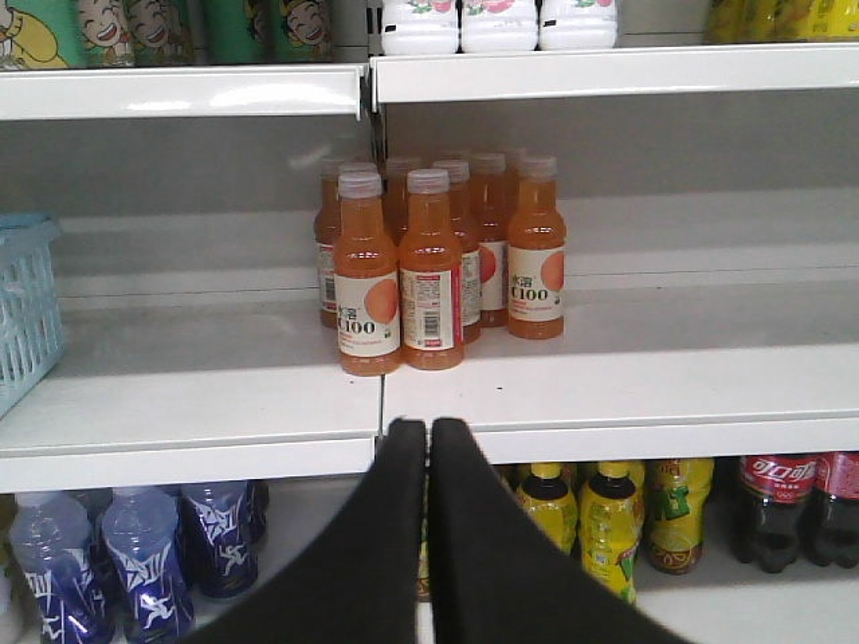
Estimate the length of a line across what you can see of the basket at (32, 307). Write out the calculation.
Actual size ~ 17.5 cm
Edge pixels: (32, 213), (32, 388)
Size in the image = 388 - 213 = 175 px
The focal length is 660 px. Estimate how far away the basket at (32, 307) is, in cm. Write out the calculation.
Distance = focal length * actual size / size in the image = 660 * 17.5 / 175 = 66.0 cm
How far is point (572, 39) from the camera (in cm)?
53.7
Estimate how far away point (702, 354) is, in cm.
68.8
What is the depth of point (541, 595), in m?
0.07
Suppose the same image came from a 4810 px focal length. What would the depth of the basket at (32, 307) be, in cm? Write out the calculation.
Distance = focal length * actual size / size in the image = 4810 * 17.5 / 175 = 481.0 cm
